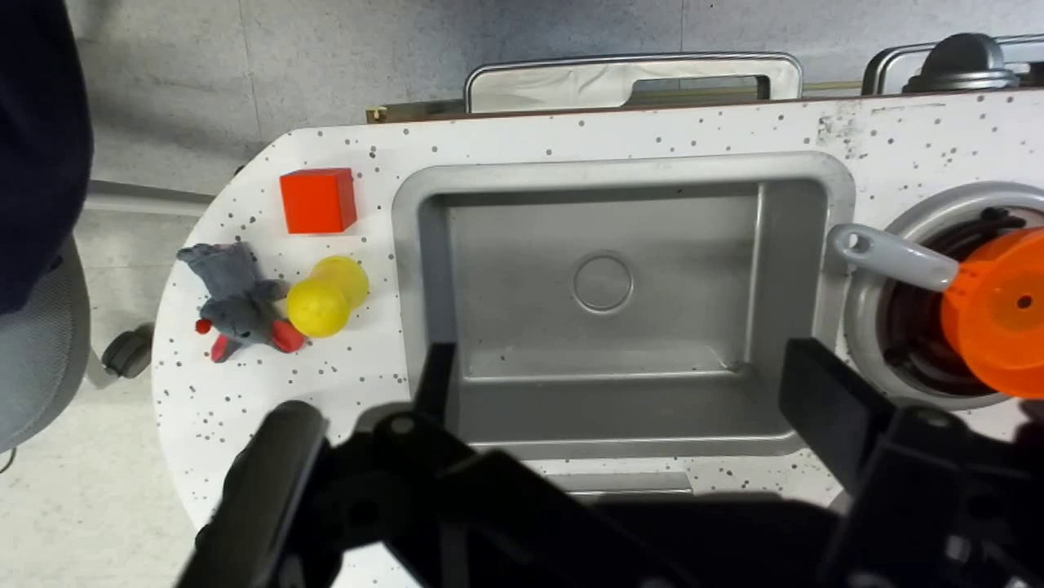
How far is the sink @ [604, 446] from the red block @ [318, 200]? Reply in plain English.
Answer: Looks like 223 mm.
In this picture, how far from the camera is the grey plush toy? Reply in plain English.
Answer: Estimated at 324 mm.
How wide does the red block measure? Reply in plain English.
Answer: It measures about 36 mm.
